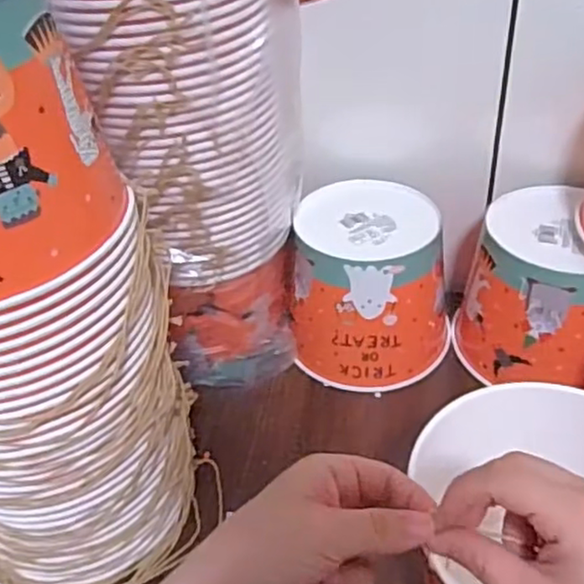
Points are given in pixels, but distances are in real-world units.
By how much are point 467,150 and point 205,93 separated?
0.350 m

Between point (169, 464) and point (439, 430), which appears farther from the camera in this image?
point (169, 464)

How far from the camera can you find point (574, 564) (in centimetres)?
26.8

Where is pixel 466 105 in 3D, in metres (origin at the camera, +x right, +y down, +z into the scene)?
(0.178, -0.192, 0.658)

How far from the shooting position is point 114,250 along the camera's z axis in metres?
0.370

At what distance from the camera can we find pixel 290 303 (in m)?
0.612

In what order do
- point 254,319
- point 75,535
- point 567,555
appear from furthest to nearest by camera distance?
point 254,319
point 75,535
point 567,555

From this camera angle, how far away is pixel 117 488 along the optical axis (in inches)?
17.32

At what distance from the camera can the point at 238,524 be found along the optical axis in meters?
0.317

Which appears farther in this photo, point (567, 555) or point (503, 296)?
point (503, 296)

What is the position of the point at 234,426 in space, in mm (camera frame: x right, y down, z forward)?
(-52, 119, 594)

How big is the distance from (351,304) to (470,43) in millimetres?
292

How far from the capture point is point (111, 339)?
37.9 cm

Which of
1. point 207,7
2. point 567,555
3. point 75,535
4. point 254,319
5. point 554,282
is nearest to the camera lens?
point 567,555

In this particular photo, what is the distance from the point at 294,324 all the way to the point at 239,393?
0.083 meters

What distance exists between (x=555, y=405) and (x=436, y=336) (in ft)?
0.686

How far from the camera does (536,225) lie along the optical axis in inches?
22.53

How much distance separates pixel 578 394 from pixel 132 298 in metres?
0.278

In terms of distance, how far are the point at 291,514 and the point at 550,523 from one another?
111 millimetres

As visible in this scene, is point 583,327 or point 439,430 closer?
point 439,430

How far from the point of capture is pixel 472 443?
40.4 cm

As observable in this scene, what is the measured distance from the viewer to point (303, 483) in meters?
0.323

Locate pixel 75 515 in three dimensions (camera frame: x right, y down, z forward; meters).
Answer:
(-0.139, 0.142, 0.430)
